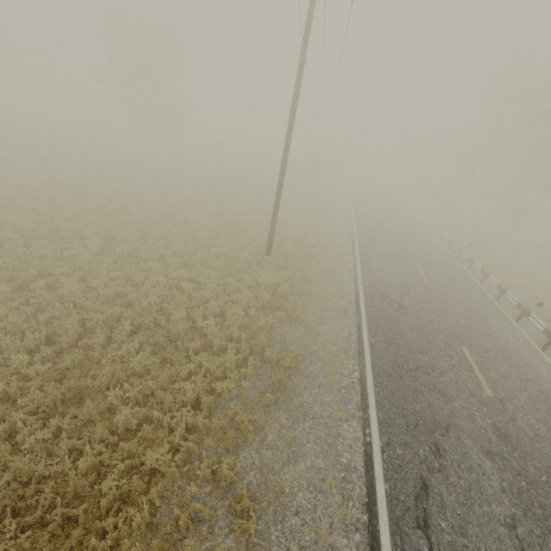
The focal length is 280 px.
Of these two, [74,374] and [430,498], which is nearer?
[430,498]

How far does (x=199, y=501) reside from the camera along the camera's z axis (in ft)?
16.2

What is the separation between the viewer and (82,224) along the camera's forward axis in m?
13.6

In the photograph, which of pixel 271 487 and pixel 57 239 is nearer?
pixel 271 487

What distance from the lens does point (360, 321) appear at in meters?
10.6

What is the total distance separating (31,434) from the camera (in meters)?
5.39

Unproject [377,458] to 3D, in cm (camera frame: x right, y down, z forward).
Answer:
(224, 402, 605)

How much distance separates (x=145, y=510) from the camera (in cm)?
457

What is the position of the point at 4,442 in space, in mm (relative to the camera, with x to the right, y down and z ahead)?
(-5190, 3194, 5281)

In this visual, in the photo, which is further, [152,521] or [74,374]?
[74,374]

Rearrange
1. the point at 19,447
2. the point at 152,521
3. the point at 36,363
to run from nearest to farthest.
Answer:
the point at 152,521 → the point at 19,447 → the point at 36,363

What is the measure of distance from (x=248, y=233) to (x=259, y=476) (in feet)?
42.8

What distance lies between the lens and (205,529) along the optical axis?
4.63 metres

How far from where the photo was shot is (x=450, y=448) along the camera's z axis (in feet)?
21.3

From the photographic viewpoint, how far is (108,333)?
783 centimetres

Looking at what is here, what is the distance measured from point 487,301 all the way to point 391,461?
39.6 feet

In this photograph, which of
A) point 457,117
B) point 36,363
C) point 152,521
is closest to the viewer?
point 152,521

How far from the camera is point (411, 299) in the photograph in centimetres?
1267

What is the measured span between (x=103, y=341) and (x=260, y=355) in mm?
4498

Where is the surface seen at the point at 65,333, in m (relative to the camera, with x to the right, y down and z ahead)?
(-5.68, 1.57, 7.44)
